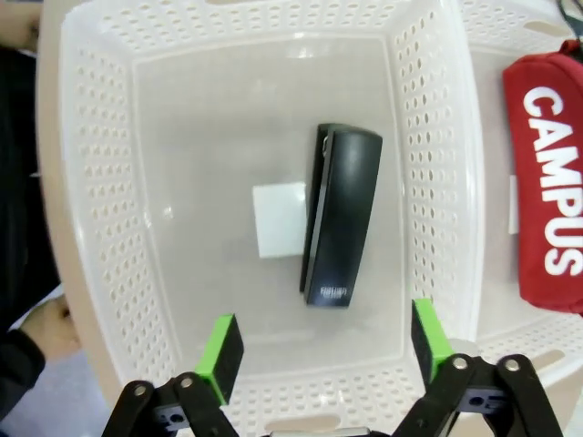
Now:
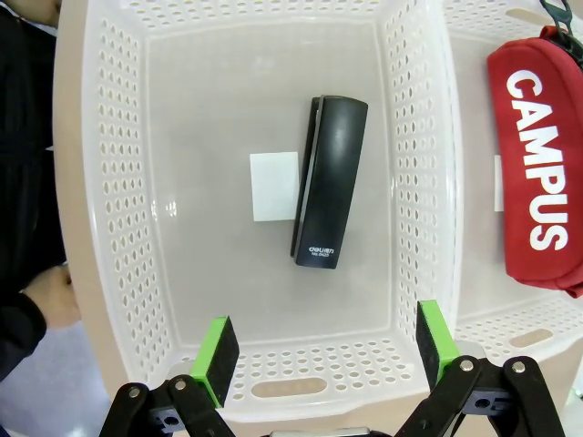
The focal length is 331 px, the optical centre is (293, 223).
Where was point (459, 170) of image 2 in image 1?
[480, 208]
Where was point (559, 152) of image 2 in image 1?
[578, 174]
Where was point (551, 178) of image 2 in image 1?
[568, 201]
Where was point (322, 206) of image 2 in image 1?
[333, 248]
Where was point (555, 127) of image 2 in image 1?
[574, 148]
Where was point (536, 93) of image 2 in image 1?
[556, 112]
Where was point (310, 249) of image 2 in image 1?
[322, 290]
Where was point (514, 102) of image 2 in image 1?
[531, 120]
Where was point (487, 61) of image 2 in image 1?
[503, 75]
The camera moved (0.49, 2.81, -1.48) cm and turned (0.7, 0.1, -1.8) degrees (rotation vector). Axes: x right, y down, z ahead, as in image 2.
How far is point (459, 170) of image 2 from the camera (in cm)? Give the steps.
Same point in image 1: (480, 208)
Lens distortion: too large to triangulate
Depth by eye ≈ 17.6 cm
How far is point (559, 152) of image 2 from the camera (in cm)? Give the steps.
Same point in image 1: (578, 174)
Lens distortion: too large to triangulate
Depth by eye ≈ 19.4 cm
